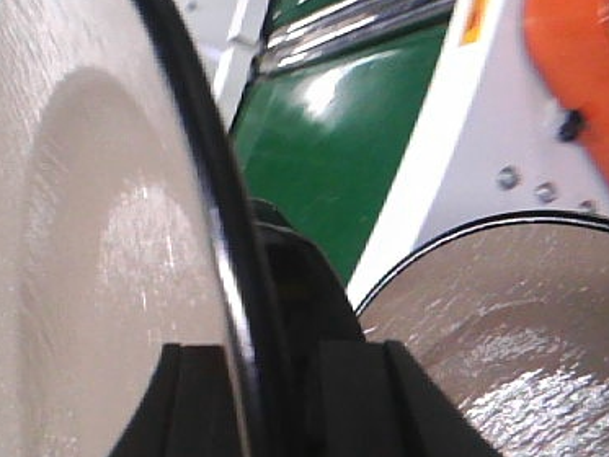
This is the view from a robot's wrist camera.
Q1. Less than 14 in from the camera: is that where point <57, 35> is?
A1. Yes.

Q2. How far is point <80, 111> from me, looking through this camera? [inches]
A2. 7.5 in.

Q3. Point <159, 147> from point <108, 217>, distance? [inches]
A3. 1.6 in.

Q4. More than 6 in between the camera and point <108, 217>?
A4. Yes.

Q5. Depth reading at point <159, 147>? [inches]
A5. 6.6 in.

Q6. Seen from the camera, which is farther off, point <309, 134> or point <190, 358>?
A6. Point <309, 134>.

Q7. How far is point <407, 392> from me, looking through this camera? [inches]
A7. 3.9 in.

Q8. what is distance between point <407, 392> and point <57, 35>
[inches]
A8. 4.8 in.

